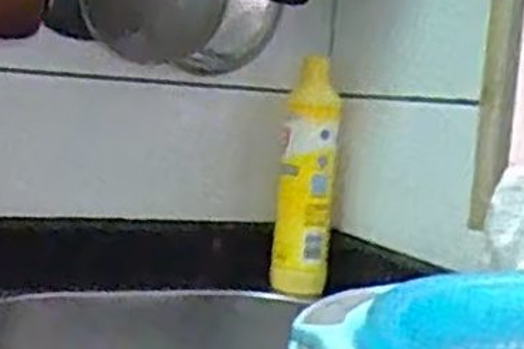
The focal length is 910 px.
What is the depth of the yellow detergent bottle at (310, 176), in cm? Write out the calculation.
Edge pixels: (318, 54), (296, 298)
True size ≈ 25.5 cm
Apparent size = sqrt((318 - 296)^2 + (298 - 54)^2) = 245 px
Depth = focal length * true size / apparent size = 910 * 25.5 / 245 = 94.7 cm
